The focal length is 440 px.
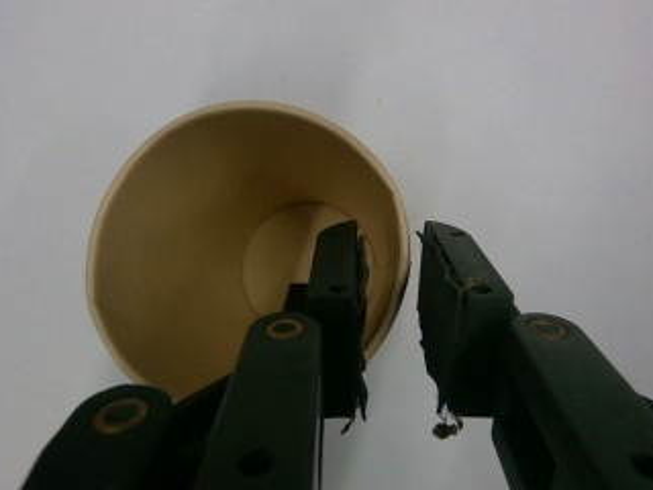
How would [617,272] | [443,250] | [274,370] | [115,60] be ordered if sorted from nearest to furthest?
[274,370]
[443,250]
[617,272]
[115,60]

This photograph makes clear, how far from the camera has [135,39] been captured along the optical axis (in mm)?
198

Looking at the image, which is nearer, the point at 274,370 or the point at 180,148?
the point at 274,370

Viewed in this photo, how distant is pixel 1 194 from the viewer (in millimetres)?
201

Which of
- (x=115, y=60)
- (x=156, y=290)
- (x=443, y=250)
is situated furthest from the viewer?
(x=115, y=60)

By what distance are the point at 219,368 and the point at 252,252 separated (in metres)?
0.065

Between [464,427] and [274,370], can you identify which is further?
[464,427]

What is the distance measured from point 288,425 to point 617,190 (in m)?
0.166

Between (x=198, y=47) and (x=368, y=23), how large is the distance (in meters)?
0.074

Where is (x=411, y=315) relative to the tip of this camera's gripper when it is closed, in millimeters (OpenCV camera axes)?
(17, 21, 58)

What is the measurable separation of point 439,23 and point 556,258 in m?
0.105

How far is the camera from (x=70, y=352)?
0.623 feet

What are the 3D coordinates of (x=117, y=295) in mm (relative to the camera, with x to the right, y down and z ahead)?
(-47, 11, 101)

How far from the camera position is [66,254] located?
19.4 centimetres

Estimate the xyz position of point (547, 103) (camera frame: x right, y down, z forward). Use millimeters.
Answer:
(87, -56, 169)

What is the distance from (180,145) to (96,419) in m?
0.058

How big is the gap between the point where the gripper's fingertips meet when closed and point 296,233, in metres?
0.071

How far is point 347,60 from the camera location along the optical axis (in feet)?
0.599

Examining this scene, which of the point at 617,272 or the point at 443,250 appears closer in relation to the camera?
the point at 443,250

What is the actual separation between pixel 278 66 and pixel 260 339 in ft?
0.489

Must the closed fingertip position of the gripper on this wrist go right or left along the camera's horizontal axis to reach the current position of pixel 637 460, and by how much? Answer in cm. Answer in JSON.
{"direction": "right", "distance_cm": 1.7}

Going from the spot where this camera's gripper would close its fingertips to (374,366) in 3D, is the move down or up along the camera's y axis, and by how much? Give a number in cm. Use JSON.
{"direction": "down", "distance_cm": 4.1}

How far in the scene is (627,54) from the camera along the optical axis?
0.166 m

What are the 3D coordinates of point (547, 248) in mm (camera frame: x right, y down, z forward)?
(85, 1, 165)

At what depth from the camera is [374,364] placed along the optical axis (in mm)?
170

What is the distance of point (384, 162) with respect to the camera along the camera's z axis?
17.7cm

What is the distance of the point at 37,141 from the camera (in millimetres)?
201
